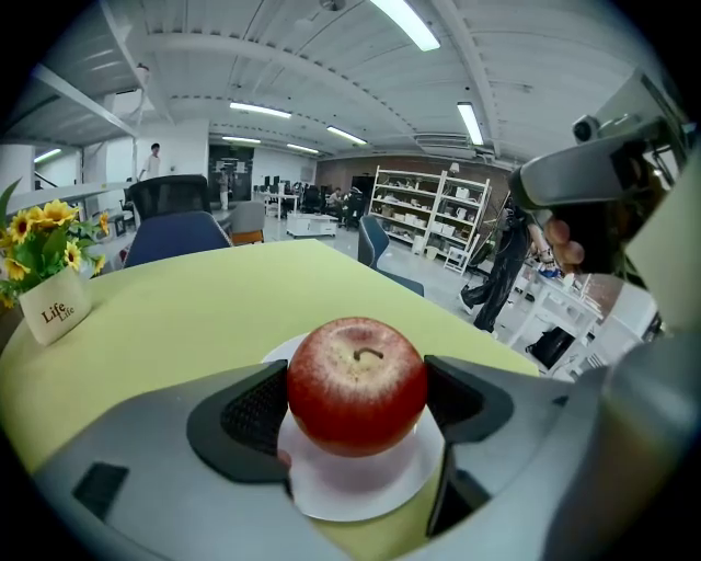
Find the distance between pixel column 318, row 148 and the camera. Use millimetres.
4798 millimetres
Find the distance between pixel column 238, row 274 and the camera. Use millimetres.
250 millimetres
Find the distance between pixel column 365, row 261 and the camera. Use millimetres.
876 millimetres
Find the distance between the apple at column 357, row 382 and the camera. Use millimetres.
78 millimetres
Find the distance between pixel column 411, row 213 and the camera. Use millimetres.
4090 millimetres
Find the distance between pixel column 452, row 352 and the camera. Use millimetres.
182 millimetres
